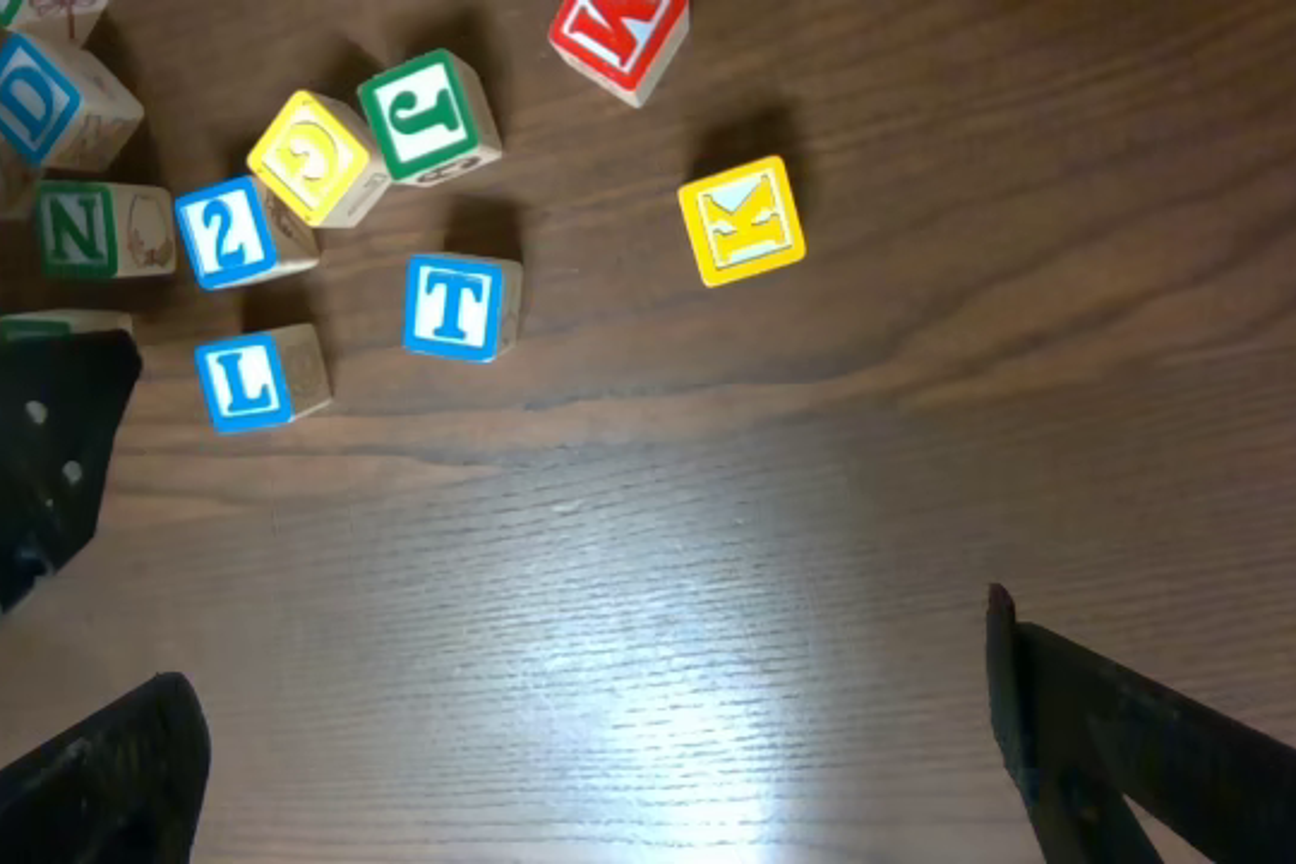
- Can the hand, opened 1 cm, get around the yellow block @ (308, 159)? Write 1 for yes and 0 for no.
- 0
